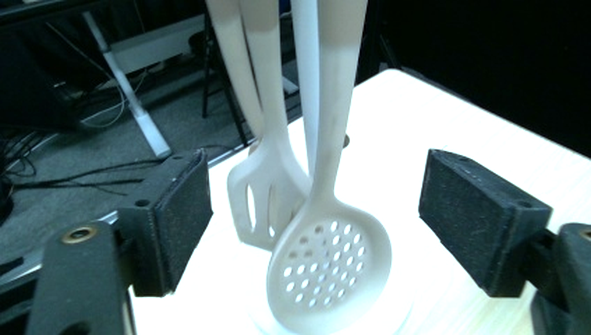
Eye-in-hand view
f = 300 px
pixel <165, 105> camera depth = 1.71 metres
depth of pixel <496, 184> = 0.08 metres
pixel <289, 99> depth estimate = 1.65 metres
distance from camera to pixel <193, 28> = 1.54 metres
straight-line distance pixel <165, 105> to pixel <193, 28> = 0.45 metres
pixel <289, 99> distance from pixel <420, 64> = 0.69 metres
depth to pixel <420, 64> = 1.51 metres
